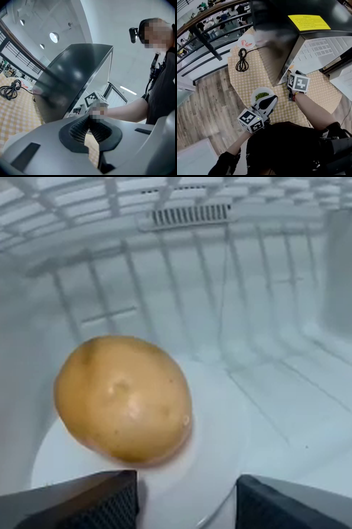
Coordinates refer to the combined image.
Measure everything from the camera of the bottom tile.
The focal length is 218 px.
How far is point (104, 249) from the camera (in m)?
0.186
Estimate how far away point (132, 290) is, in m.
0.207
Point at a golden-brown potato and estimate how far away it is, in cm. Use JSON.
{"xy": [124, 398], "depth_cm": 11.0}
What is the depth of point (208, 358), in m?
0.254
